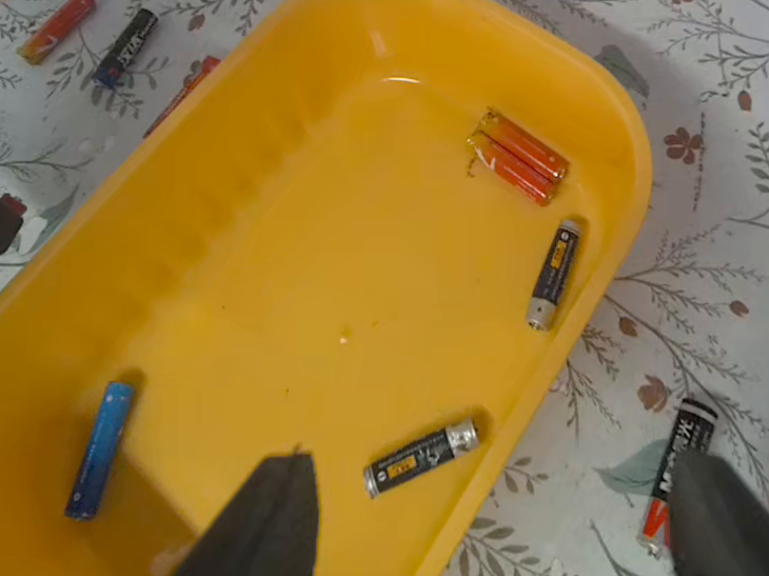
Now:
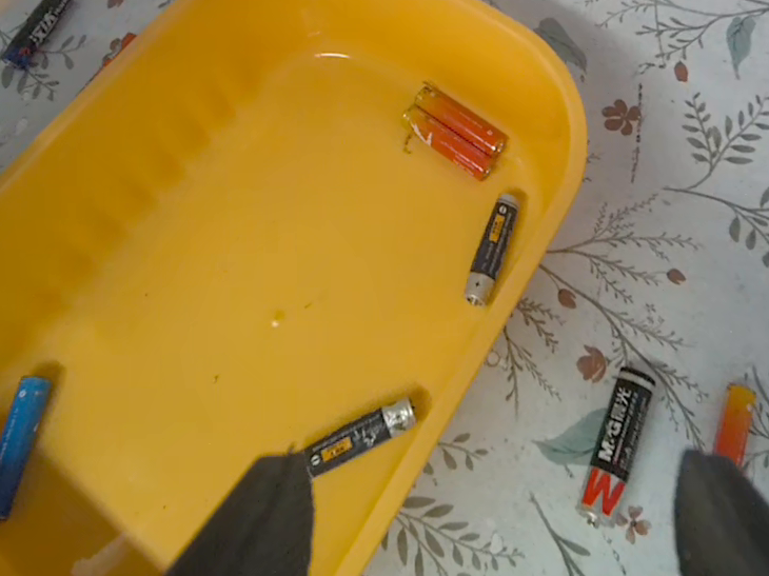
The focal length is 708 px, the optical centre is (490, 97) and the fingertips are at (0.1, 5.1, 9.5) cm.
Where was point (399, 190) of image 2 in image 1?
[462, 213]
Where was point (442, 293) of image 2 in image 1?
[505, 317]
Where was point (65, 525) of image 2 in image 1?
[145, 525]
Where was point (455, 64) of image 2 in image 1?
[518, 90]
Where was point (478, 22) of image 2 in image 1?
[540, 49]
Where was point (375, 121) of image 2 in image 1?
[440, 145]
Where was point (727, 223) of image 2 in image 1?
out of view
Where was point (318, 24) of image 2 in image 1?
[386, 49]
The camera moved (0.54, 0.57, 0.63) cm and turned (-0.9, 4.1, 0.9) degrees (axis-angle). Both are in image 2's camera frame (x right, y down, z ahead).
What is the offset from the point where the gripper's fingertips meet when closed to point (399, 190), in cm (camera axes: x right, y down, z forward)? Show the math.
Same point in image 1: (462, 213)
Lens distortion: small
Corrected for the turn = (462, 213) rotated by (0.9, -4.1, -0.9) degrees = (413, 203)
Disparity in x = 413 − 399 = 14 px
Pixels from centre = 413 − 490 = -77 px
Depth = (focal length × move right − pixels from centre × move ahead) ÷ disparity = (708 × 0.54 − (-77) × 0.63) ÷ 14 = (382.32 − (-48.51)) ÷ 14 = 430.83 ÷ 14 = 30.8 cm
Right of the camera ≈ -3.9 cm
Down from the camera ≈ 3.7 cm
From the fingertips = (right, down, depth) − fingertips = (-3.9, 3.7, 30.8) − (0.1, 5.1, 9.5) = (-4.0, -1.4, 21.3) cm
Between the fingers? no
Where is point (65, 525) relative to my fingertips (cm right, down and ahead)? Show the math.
Same point in image 1: (145, 525)
Lens distortion: small
Corrected for the turn = (145, 525) rotated by (0.9, -4.1, -0.9) degrees = (91, 532)
Disparity in x = 91 − 65 = 26 px
Pixels from centre = 91 − 490 = -399 px
Depth = (focal length × move right − pixels from centre × move ahead) ÷ disparity = (708 × 0.54 − (-399) × 0.63) ÷ 26 = (382.32 − (-251.37)) ÷ 26 = 633.69 ÷ 26 = 24.4 cm
Right of the camera ≈ -14.7 cm
Down from the camera ≈ 13.9 cm
From the fingertips = (right, down, depth) − fingertips = (-14.7, 13.9, 24.4) − (0.1, 5.1, 9.5) = (-14.8, 8.8, 14.9) cm
Between the fingers? no
